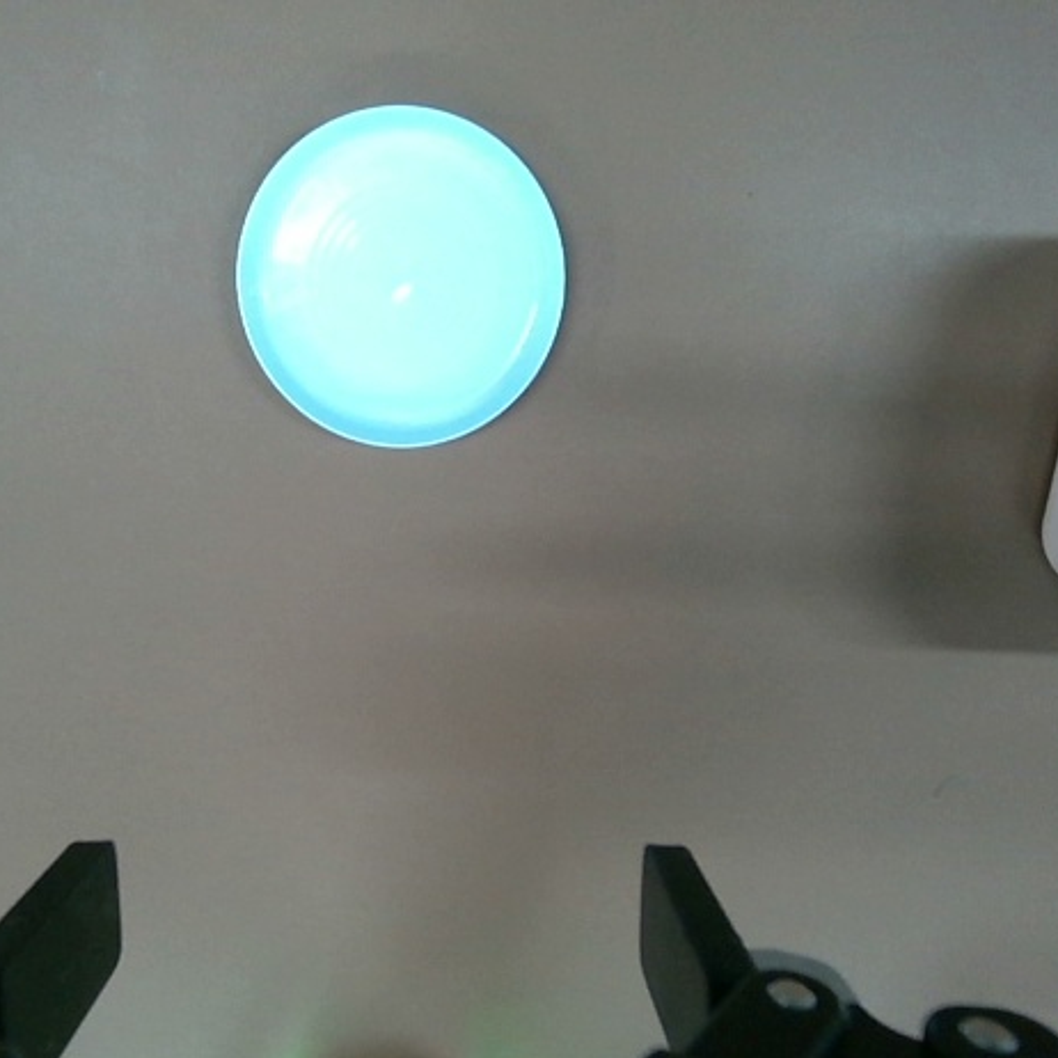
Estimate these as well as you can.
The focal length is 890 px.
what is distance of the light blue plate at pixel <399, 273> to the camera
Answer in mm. The camera is 510 mm from the light blue plate at pixel <399, 273>.
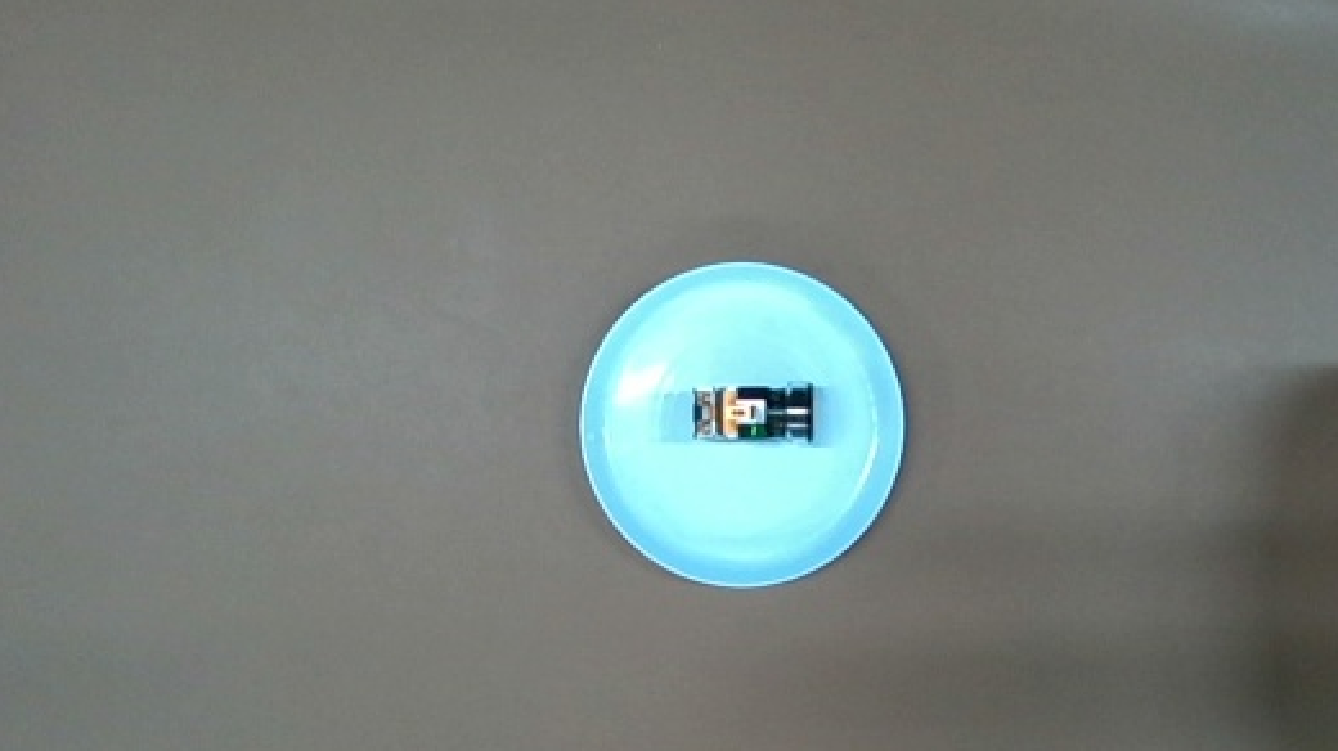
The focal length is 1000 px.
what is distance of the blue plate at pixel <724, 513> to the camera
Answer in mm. The camera is 587 mm from the blue plate at pixel <724, 513>.
